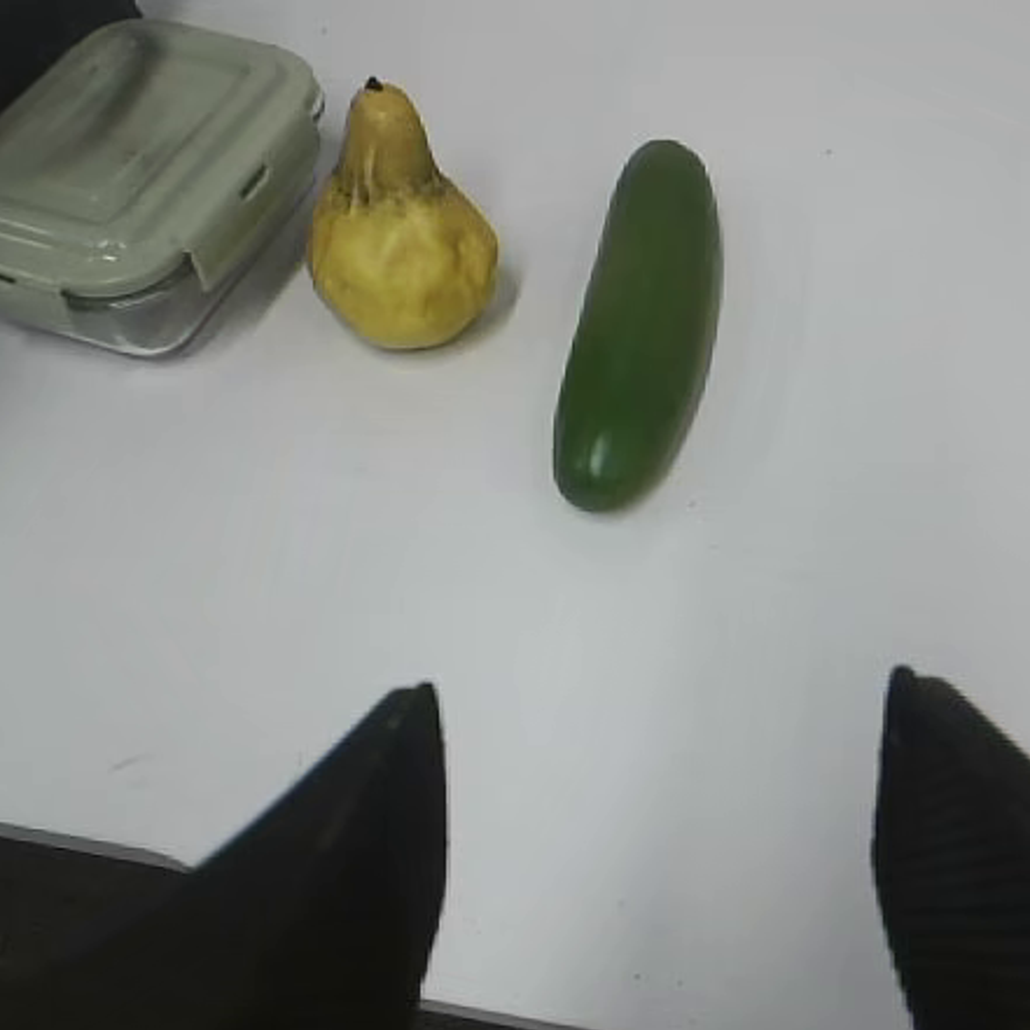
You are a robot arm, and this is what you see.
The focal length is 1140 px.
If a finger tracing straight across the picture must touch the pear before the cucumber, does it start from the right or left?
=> left
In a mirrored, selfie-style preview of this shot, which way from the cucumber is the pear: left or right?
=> right
